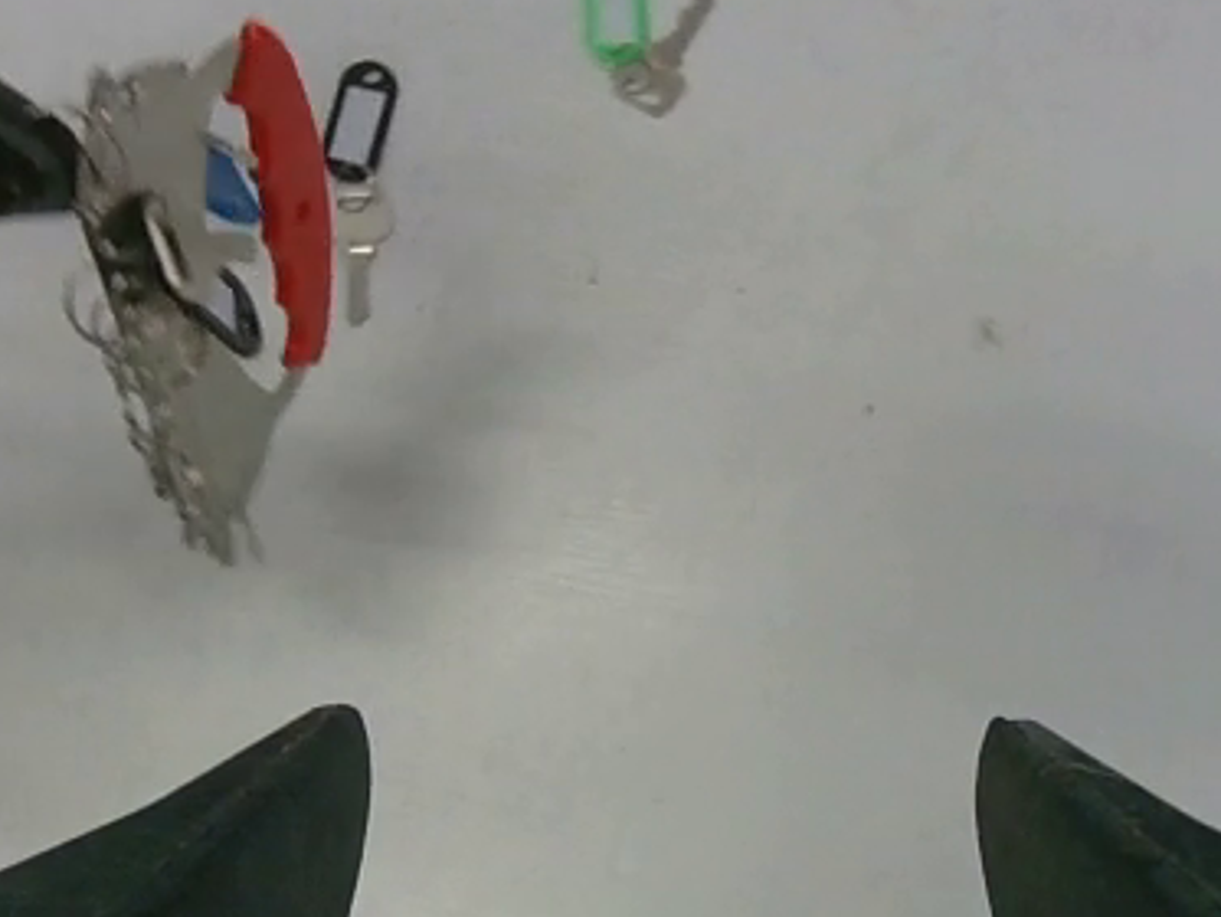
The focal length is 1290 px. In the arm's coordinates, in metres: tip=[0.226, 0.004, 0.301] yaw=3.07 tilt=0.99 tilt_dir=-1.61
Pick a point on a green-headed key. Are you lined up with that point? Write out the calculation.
Green-headed key: pixel (617, 14)
Going straight down, the gripper lands at: (721, 732)
Offset right in the image ≈ -0.040 m
Offset up in the image ≈ 0.267 m
Image right, in the arm's axes = (cos(yaw), sin(yaw)) = (cos(3.07), sin(3.07)) = (-0.997, 0.072)
Image up, in the arm's axes = (-sin(yaw), cos(yaw)) = (-0.072, -0.997)
Move = offset right · image right + offset up · image up = -0.040 · (-0.997, 0.072) + 0.267 · (-0.072, -0.997) = (0.021, -0.269) m
Goal = tip + move = (0.226, 0.004) + (0.021, -0.269) = (0.247, -0.265) m
Length of the move = √(0.021² + (-0.269)²) = 0.270 m
Lined up (within 0.02 m)? 0.270 ≥ 0.02, so no
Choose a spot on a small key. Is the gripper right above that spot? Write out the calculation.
Small key: pixel (358, 129)
Going straight down, the gripper lands at: (721, 732)
Offset right in the image ≈ -0.136 m
Offset up in the image ≈ 0.222 m
Image right, in the arm's axes = (cos(yaw), sin(yaw)) = (cos(3.07), sin(3.07)) = (-0.997, 0.072)
Image up, in the arm's axes = (-sin(yaw), cos(yaw)) = (-0.072, -0.997)
Move = offset right · image right + offset up · image up = -0.136 · (-0.997, 0.072) + 0.222 · (-0.072, -0.997) = (0.120, -0.231) m
Goal = tip + move = (0.226, 0.004) + (0.120, -0.231) = (0.346, -0.227) m
Length of the move = √(0.120² + (-0.231)²) = 0.260 m
Lined up (within 0.02 m)? 0.260 ≥ 0.02, so no
